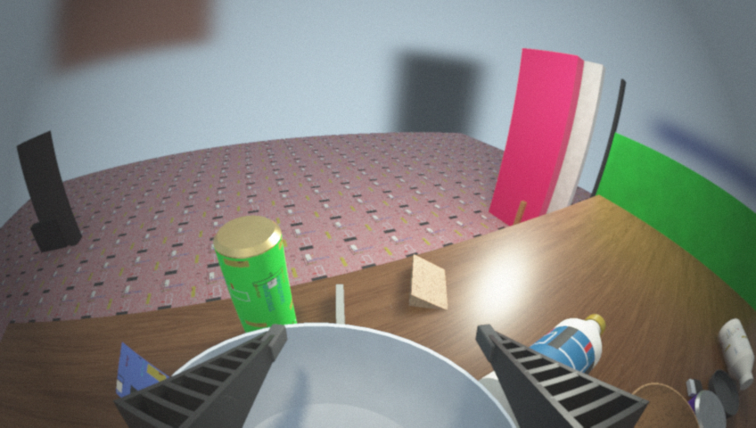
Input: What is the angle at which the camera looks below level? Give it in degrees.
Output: 29°
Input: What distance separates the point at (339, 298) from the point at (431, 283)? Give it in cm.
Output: 11.9cm
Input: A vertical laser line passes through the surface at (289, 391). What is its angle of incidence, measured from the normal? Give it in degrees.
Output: 62°
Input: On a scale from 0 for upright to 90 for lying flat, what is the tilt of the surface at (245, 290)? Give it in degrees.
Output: 0°
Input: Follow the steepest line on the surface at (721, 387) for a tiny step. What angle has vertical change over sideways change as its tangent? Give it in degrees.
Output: 0°
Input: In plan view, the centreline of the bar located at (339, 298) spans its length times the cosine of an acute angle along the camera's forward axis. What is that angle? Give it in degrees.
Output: 9°
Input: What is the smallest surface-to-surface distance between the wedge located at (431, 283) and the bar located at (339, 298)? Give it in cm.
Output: 7.6cm
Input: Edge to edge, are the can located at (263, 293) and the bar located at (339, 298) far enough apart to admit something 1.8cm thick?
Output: yes
